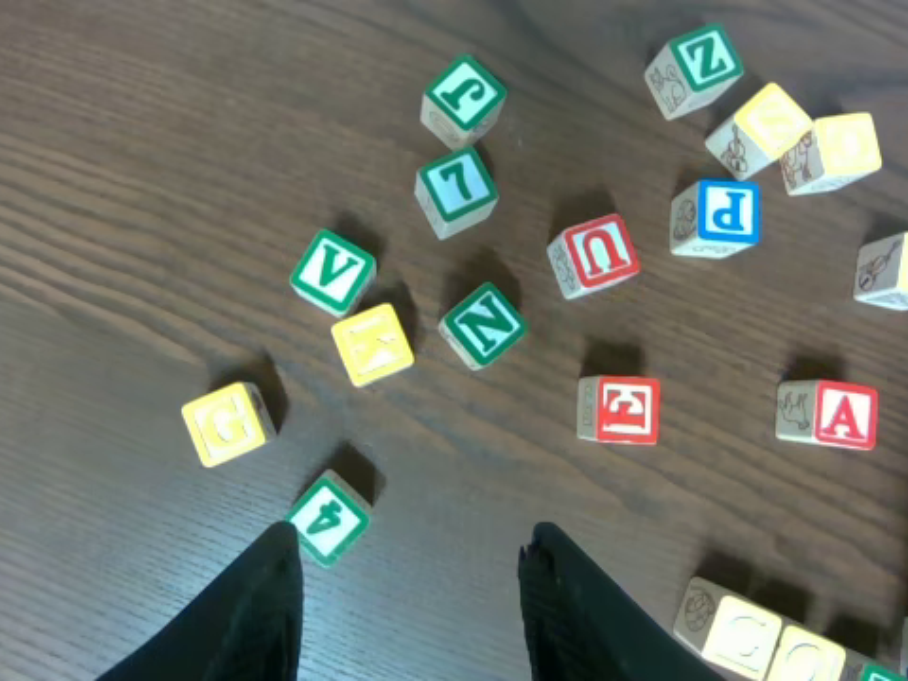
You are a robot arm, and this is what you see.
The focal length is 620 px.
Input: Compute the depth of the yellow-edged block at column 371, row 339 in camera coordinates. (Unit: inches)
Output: ~11.0 inches
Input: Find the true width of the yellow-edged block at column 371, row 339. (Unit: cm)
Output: ~3.1 centimeters
